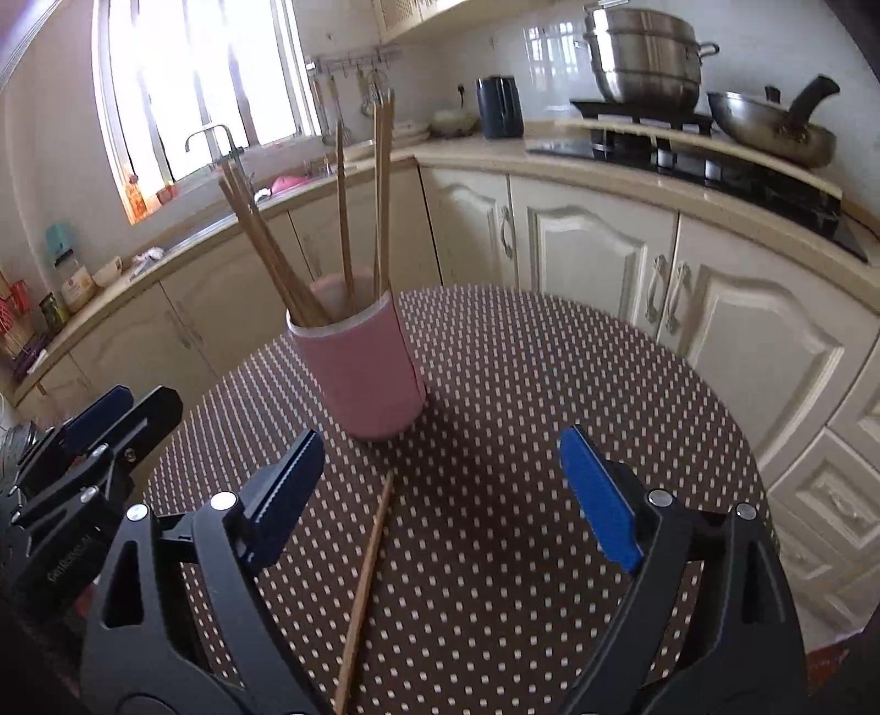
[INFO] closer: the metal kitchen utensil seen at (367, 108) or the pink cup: pink cup
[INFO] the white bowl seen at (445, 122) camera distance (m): 1.310
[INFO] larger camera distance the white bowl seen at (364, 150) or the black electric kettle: white bowl
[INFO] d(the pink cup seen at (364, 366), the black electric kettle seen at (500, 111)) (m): 1.062
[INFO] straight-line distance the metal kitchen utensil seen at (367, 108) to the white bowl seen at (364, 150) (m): 0.356
